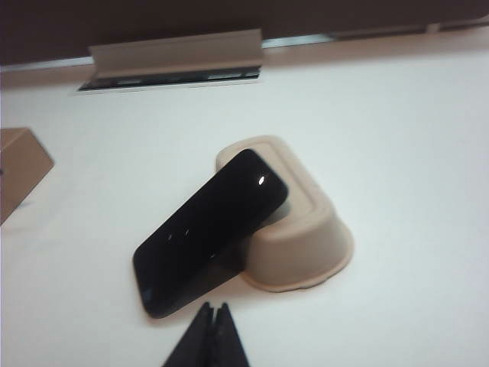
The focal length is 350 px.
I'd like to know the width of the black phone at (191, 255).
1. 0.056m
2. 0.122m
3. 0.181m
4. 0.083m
4.
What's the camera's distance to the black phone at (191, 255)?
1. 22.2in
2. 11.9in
2.
